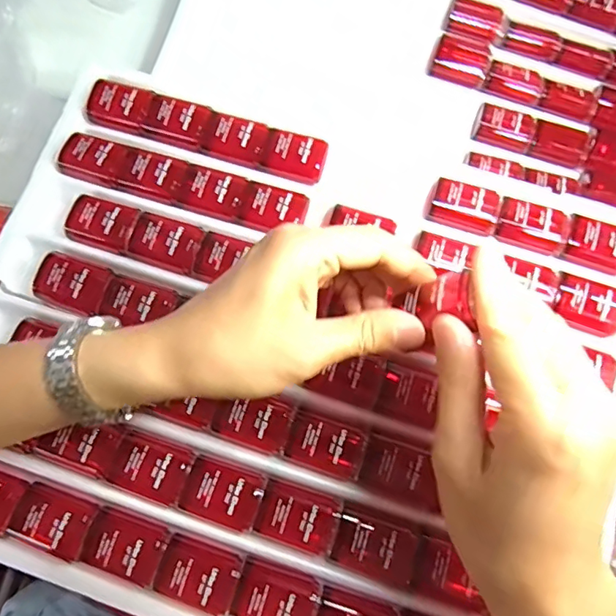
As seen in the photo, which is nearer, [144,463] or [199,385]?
[199,385]

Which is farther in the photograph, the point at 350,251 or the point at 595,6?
the point at 595,6

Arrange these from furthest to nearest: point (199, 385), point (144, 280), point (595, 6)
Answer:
point (595, 6) > point (144, 280) > point (199, 385)

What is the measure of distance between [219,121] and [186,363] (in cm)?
19.4

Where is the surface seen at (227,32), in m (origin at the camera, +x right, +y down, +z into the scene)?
(-0.070, -0.241, 0.434)

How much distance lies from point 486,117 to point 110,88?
0.27m

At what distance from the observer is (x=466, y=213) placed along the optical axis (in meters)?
0.31

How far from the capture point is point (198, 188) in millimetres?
313

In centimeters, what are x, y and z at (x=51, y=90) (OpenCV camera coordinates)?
(-20.9, -17.7, 40.4)

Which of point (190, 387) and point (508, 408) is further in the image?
point (190, 387)

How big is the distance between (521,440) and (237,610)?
17.9cm

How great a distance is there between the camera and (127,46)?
44.2cm

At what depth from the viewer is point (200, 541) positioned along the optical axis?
0.27 m

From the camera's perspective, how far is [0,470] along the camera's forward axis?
0.908 feet

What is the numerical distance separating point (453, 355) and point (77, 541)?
221 millimetres

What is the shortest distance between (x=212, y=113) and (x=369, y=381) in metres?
0.20

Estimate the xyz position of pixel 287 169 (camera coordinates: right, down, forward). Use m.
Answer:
(-0.014, -0.090, 0.323)

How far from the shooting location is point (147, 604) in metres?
0.29

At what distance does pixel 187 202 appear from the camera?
315mm

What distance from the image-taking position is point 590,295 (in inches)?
11.63

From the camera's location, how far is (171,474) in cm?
26.9

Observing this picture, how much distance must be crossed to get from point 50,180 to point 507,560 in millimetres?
326

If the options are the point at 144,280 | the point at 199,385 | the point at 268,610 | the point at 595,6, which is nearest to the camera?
the point at 199,385
